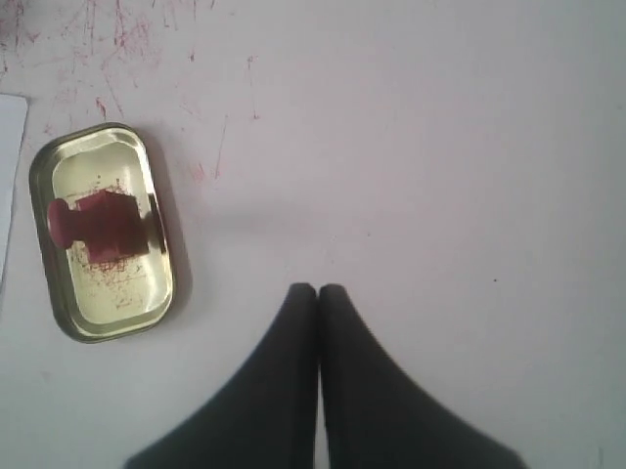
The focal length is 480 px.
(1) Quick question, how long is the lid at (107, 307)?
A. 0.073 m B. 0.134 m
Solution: B
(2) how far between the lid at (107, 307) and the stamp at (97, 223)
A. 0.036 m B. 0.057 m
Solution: B
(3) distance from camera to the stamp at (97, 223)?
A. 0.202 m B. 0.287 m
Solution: B
